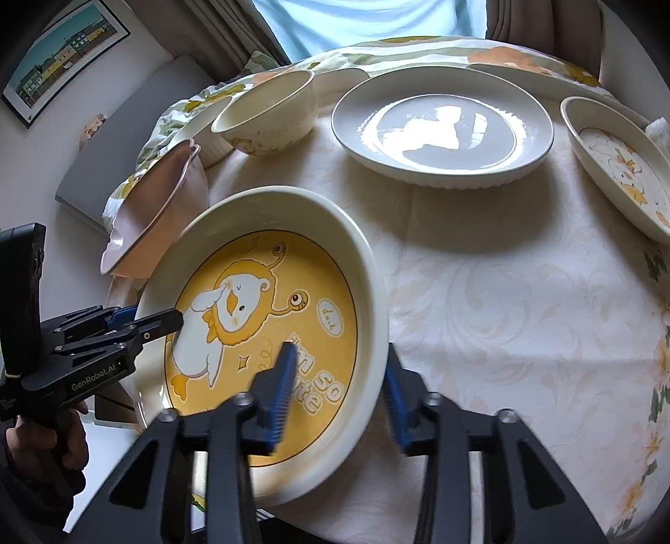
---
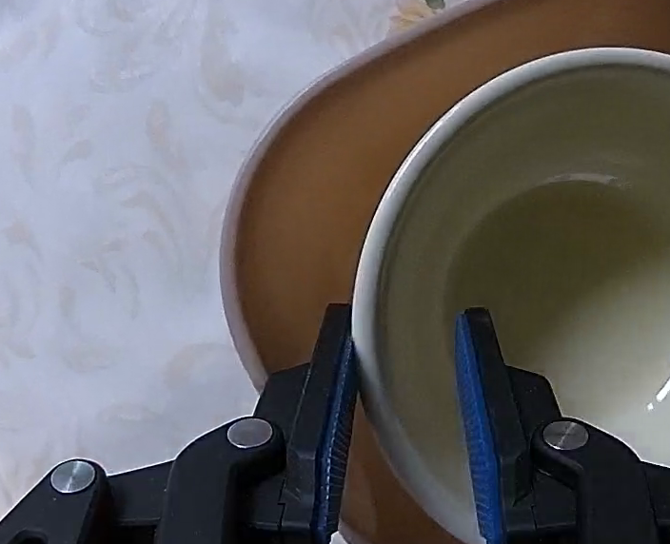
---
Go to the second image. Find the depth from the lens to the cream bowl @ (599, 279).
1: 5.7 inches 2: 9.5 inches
1
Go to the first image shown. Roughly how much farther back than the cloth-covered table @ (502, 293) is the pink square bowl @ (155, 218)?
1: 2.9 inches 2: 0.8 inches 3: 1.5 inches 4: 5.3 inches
3
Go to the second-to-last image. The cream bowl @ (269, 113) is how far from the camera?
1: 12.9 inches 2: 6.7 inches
2
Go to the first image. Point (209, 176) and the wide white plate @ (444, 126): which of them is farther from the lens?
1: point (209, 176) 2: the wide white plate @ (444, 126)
1
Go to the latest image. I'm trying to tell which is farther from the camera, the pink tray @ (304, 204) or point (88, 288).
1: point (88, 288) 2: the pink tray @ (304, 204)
1
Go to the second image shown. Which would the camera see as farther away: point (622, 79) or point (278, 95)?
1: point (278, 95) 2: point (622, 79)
1
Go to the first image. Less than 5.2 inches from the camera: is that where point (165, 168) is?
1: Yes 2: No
2
